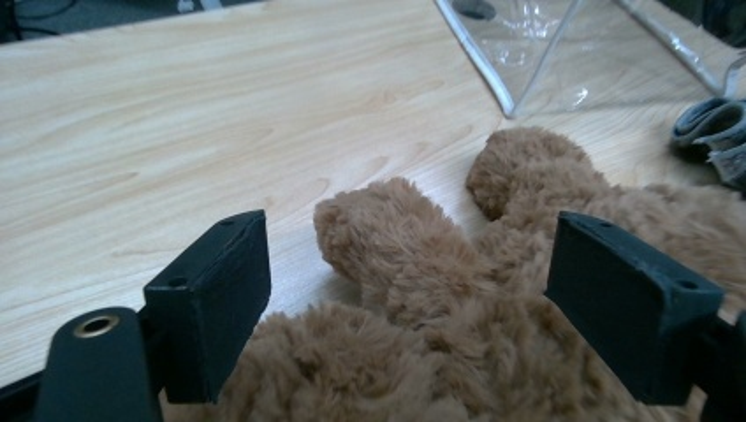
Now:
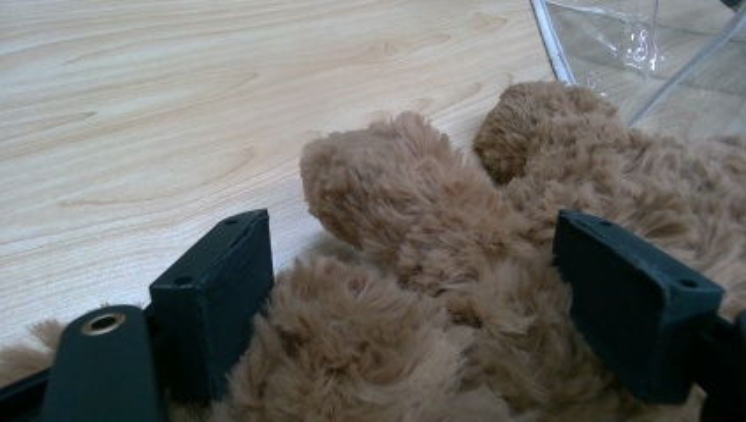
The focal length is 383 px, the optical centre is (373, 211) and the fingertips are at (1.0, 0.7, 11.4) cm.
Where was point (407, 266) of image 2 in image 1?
[394, 305]
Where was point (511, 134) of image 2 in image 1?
[495, 176]
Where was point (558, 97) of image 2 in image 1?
[534, 144]
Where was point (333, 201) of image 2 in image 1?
[339, 252]
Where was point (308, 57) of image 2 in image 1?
[317, 110]
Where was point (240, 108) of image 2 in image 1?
[258, 161]
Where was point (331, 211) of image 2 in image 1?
[339, 260]
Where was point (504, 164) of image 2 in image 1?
[491, 202]
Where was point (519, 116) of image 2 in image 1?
[502, 161]
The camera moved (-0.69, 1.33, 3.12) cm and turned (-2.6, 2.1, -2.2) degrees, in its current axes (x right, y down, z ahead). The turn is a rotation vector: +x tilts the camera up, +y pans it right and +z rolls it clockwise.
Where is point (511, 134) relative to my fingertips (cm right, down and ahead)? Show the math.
Same point in image 1: (495, 176)
Lens distortion: small
With the camera's turn undone = (495, 176) rotated by (2.6, -2.1, 2.2) degrees = (482, 163)
Shift in x = 482 - 511 = -29 px
Pixels from centre = 482 - 373 = 109 px
Depth = (focal length · move right - pixels from centre · move ahead) / shift = (383 · (-0.69) - 109 · 3.12) / (-29) = (-264.27 - 340.08) / (-29) = -604.35 / (-29) = 20.8 cm
Right of the camera = (x - centre x) · depth / focal length = (511 - 373) · 20.8 / 383 = 7.5 cm
Down from the camera = (y - centre y) · depth / focal length = (134 - 211) · 20.8 / 383 = -4.2 cm
From the fingertips = (right, down, depth) - fingertips = (7.5, -4.2, 20.8) - (1.0, 0.7, 11.4) = (6.5, -4.9, 9.4) cm
If I closed now, would that point be between the fingertips? no
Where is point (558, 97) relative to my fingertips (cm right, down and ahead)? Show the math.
Same point in image 1: (534, 144)
Lens distortion: small
With the camera's turn undone = (534, 144) rotated by (2.6, -2.1, 2.2) degrees = (522, 133)
Shift in x = 522 - 558 = -36 px
Pixels from centre = 522 - 373 = 149 px
Depth = (focal length · move right - pixels from centre · move ahead) / shift = (383 · (-0.69) - 149 · 3.12) / (-36) = (-264.27 - 464.88) / (-36) = -729.15 / (-36) = 20.3 cm
Right of the camera = (x - centre x) · depth / focal length = (558 - 373) · 20.3 / 383 = 9.8 cm
Down from the camera = (y - centre y) · depth / focal length = (97 - 211) · 20.3 / 383 = -6.0 cm
From the fingertips = (right, down, depth) - fingertips = (9.8, -6.0, 20.3) - (1.0, 0.7, 11.4) = (8.8, -6.7, 8.9) cm
If I closed now, would that point be between the fingertips? no
